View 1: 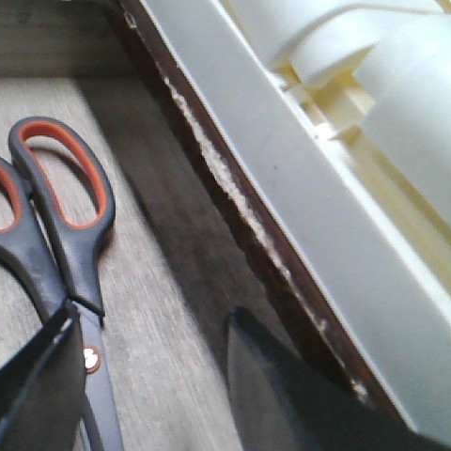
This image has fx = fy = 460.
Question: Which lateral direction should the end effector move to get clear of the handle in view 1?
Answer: right

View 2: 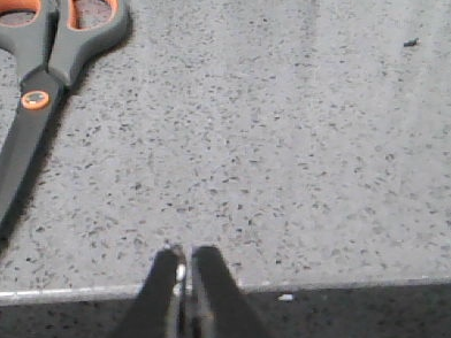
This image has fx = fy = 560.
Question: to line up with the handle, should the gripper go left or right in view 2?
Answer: left

